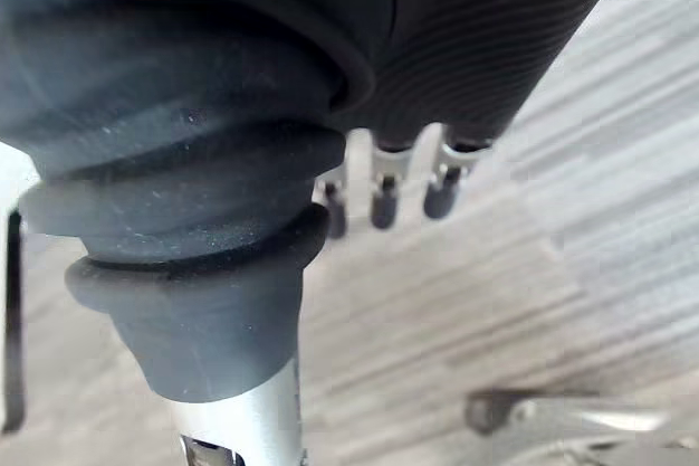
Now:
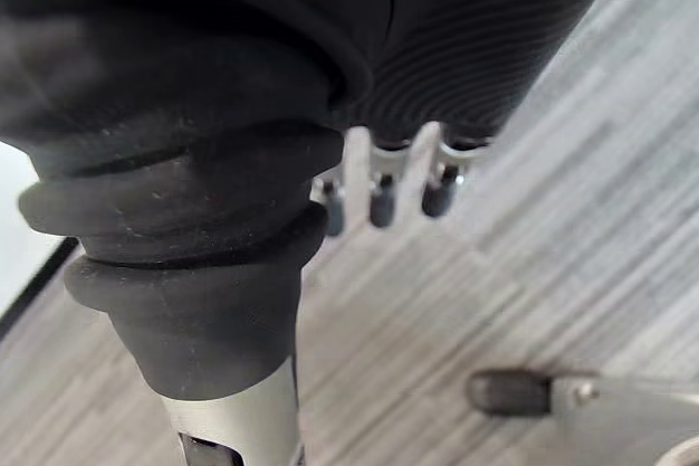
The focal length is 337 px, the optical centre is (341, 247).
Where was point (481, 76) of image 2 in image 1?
on the gripper
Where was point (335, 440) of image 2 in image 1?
[363, 354]
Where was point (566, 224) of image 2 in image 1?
[687, 239]
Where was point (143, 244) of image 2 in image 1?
on the gripper
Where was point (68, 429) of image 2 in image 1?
hidden
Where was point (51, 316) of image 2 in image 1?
hidden
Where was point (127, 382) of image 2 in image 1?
hidden
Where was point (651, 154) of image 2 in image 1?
out of view
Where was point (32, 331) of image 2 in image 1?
hidden
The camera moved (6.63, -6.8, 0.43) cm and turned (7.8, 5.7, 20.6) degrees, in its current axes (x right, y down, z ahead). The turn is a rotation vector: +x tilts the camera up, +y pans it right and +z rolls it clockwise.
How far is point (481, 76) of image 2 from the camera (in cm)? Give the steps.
Match in image 1: it moves with the camera, so can't triangulate
Estimated depth: about 8.0 cm
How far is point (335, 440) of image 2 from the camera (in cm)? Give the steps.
Match in image 1: (363, 354)
Lens distortion: small
Without the rotation = (363, 354) rotated by (-7.8, -5.7, -20.6) degrees = (377, 396)
Shift in y = 396 - 440 = -44 px
Pixels from centre = 396 - 247 = 149 px
Depth = (focal length * move down - pixels from centre * move ahead) / shift = (337 * (-6.8) - 149 * 0.43) / (-44) = (-2291.6 - 64.07) / (-44) = -2355.67 / (-44) = 53.5 cm
